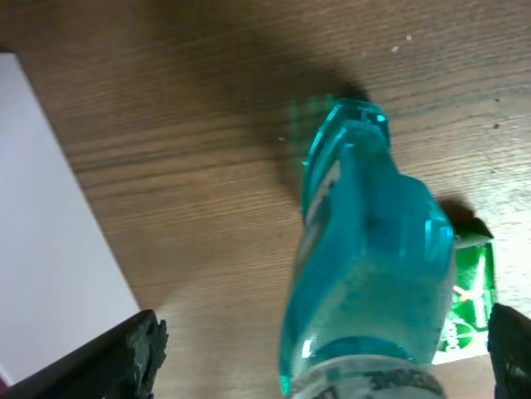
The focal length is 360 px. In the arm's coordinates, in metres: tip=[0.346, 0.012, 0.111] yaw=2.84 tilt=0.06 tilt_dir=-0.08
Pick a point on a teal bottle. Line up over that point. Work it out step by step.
Teal bottle: pixel (366, 310)
Going straight down, the gripper lands at: (310, 330)
Gap right in the picture ≈ 0.012 m
Gap up in the picture ≈ 0.022 m
Picture right, in the arm's axes = (cos(yaw), sin(yaw)) = (cos(2.84), sin(2.84)) = (-0.955, 0.297)
Picture up, in the arm's axes = (-sin(yaw), cos(yaw)) = (-0.297, -0.955)
Move = gap right * picture right + gap up * picture up = 0.012 * (-0.955, 0.297) + 0.022 * (-0.297, -0.955) = (-0.018, -0.017) m
Goal = tip + move = (0.346, 0.012) + (-0.018, -0.017) = (0.328, -0.005) m
Length of the move = sqrt((-0.018)^2 + (-0.017)^2) = 0.025 m
Lined up before moving (within 0.02 m)? 0.025 >= 0.02, so no
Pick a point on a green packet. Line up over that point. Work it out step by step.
Green packet: pixel (465, 331)
Going straight down, the gripper lands at: (310, 330)
Gap right in the picture ≈ 0.088 m
Gap up in the picture ≈ -0.091 m
Picture right, in the arm's axes = (cos(yaw), sin(yaw)) = (cos(2.84), sin(2.84)) = (-0.955, 0.297)
Picture up, in the arm's axes = (-sin(yaw), cos(yaw)) = (-0.297, -0.955)
Move = gap right * picture right + gap up * picture up = 0.088 * (-0.955, 0.297) + (-0.091) * (-0.297, -0.955) = (-0.057, 0.113) m
Goal = tip + move = (0.346, 0.012) + (-0.057, 0.113) = (0.289, 0.125) m
Length of the move = sqrt((-0.057)^2 + 0.113^2) = 0.127 m
Lined up before moving (within 0.02 m)? 0.127 >= 0.02, so no
